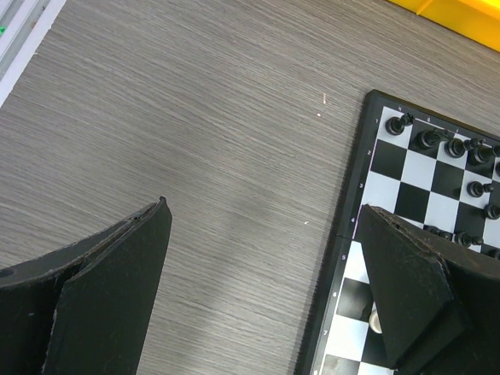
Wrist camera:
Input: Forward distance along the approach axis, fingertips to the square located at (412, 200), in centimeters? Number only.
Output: 9.2
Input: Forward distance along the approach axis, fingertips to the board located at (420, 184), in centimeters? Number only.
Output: 10.4
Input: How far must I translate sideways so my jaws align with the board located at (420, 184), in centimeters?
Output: 13.9 to the right
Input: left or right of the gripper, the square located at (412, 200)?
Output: right
